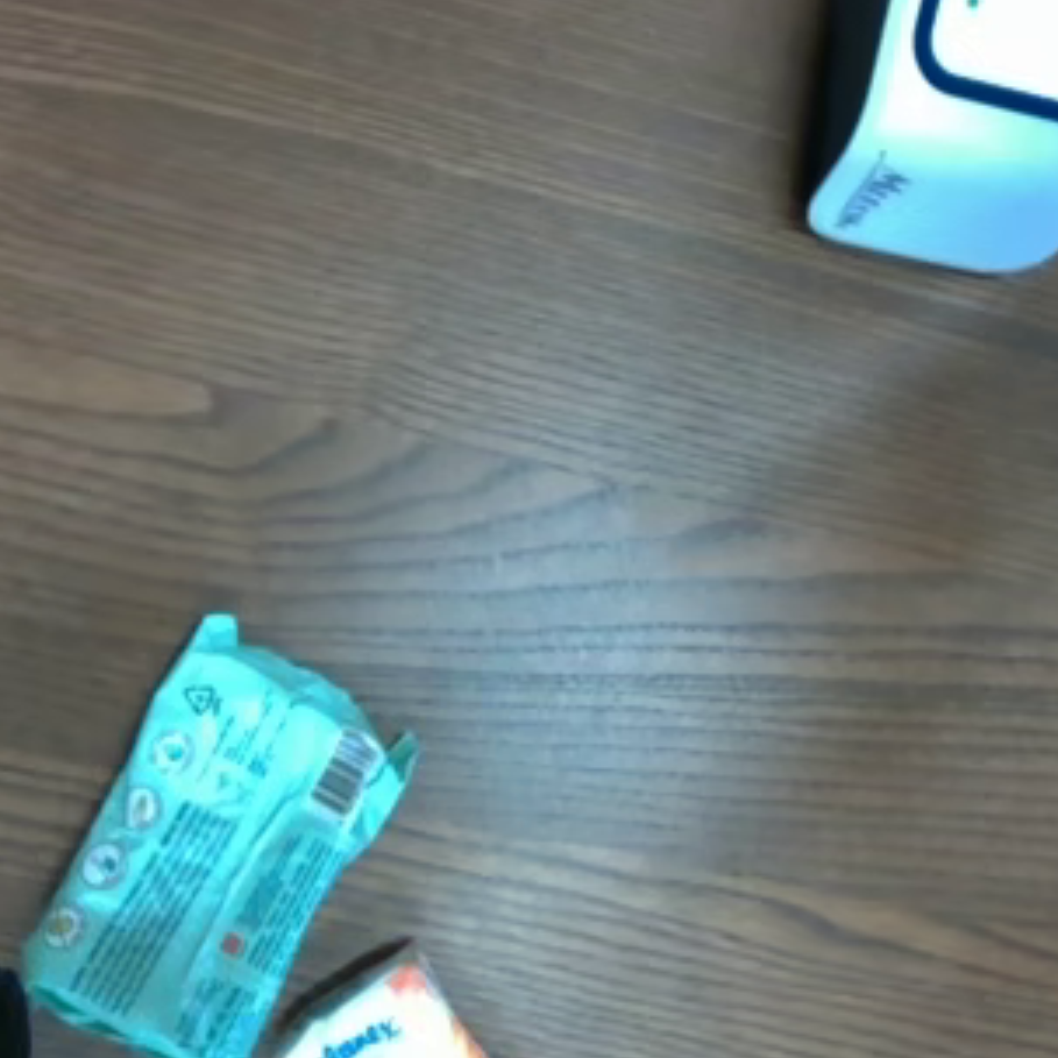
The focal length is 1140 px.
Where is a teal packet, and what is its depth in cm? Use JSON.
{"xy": [263, 780], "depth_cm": 33.4}
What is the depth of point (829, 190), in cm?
36.4
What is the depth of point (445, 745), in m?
0.36
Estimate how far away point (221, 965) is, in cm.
32.3
